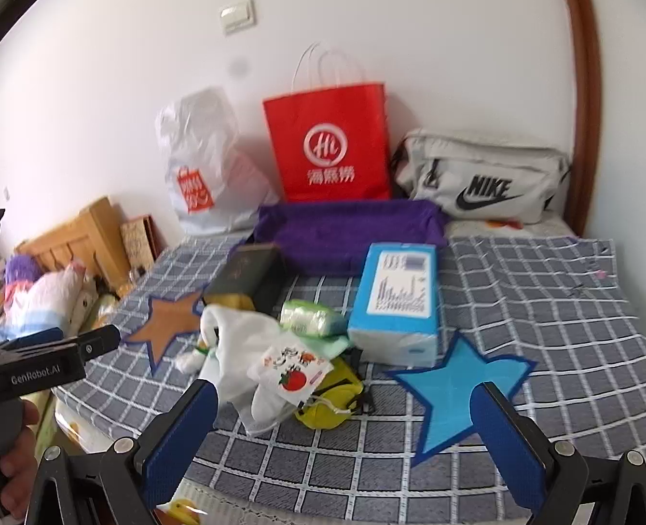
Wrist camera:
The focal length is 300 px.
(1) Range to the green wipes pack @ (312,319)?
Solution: around 29.7 cm
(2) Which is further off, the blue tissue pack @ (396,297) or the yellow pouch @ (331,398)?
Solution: the blue tissue pack
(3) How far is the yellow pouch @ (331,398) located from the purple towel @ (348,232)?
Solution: around 36.0 cm
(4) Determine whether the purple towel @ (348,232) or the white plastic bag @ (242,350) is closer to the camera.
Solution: the white plastic bag
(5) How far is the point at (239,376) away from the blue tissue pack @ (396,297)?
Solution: around 17.9 cm
